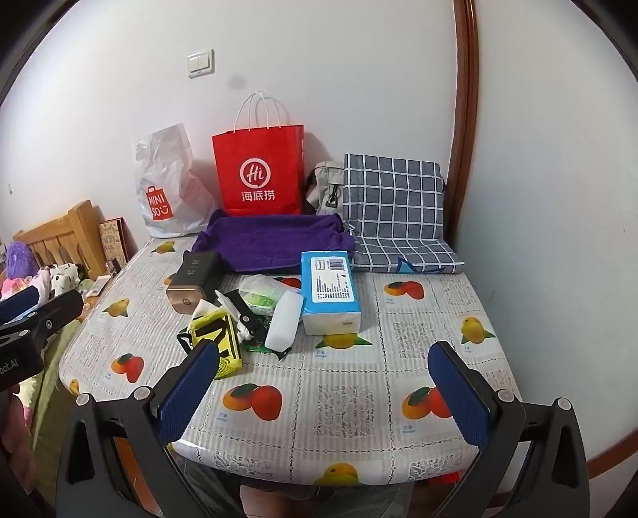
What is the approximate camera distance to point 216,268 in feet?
1.491

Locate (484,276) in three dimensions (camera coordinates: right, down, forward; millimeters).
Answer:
(462, 15, 599)

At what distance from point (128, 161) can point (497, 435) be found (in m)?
1.077

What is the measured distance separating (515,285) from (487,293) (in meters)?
0.130

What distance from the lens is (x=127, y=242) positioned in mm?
832

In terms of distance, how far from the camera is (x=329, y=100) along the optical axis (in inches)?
23.05

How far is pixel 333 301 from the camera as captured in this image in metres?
0.372

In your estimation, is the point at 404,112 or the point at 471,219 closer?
the point at 404,112

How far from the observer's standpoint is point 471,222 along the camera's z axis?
661 millimetres

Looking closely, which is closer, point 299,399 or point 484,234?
point 299,399

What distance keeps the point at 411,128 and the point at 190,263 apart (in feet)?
2.326

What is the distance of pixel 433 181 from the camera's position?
57.6 cm

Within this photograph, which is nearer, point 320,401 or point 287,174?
point 320,401

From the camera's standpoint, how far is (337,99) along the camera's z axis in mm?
582

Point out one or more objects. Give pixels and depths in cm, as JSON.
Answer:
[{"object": "white Miniso bag", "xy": [168, 187], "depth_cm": 51.9}, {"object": "blue tissue pack", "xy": [329, 291], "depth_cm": 38.7}, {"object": "red paper bag", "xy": [259, 171], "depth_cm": 59.5}, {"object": "white sponge block", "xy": [284, 323], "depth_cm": 33.8}, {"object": "checked cushion", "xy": [395, 207], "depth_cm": 58.8}, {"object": "dark tin box", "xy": [193, 283], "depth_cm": 39.2}]

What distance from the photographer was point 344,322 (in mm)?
373

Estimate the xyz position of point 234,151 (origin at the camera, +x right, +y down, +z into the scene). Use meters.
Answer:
(-0.236, -0.315, 0.561)

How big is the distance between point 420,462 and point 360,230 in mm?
509
